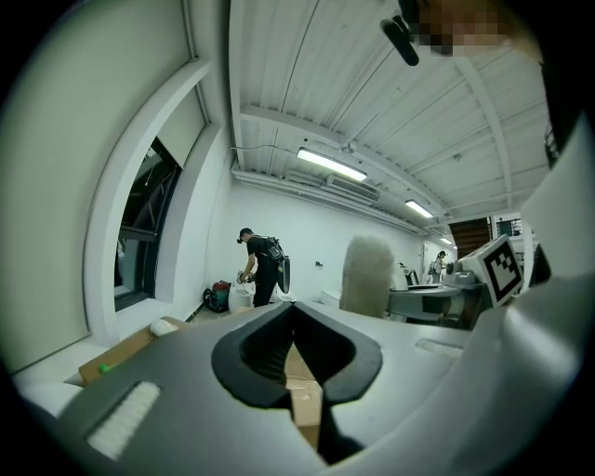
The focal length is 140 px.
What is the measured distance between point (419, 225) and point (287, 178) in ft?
15.31

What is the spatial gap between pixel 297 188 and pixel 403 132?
206.9 cm

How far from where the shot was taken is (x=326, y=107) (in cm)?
130.8

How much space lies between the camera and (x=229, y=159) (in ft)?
6.97

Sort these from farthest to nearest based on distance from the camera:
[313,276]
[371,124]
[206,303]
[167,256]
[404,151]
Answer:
[313,276]
[206,303]
[404,151]
[371,124]
[167,256]

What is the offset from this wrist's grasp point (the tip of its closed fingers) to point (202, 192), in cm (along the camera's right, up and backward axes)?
(-113.2, 57.5, -137.8)

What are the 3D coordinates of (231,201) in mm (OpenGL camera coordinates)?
(-1346, 730, -2778)

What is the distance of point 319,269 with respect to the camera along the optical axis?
3197 mm

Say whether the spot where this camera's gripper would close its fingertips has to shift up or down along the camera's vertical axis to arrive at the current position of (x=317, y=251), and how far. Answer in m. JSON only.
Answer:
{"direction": "down", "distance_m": 0.318}

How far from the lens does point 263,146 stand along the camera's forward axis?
2112mm

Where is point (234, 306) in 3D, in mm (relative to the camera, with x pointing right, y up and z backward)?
(-980, -1164, -2053)

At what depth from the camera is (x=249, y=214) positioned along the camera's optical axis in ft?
9.44

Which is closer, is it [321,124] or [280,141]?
[321,124]

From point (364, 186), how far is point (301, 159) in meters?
1.42

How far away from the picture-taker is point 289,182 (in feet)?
8.77

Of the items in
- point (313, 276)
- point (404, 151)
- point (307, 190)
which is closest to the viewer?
point (404, 151)

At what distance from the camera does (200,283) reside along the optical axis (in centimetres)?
188.6

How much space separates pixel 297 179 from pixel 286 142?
2.753 ft

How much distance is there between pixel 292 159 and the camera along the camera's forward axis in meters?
2.44

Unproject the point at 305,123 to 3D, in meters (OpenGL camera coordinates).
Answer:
(0.143, 1.473, -1.537)

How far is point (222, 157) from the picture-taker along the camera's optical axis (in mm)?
1823

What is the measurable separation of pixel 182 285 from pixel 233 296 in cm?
91.2

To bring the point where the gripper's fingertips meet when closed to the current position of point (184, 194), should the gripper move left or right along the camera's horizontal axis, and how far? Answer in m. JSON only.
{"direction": "left", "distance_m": 1.175}

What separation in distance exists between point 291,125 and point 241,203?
1.88 m

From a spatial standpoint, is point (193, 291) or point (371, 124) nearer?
point (371, 124)

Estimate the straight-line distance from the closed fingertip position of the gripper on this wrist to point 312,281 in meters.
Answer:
3.21
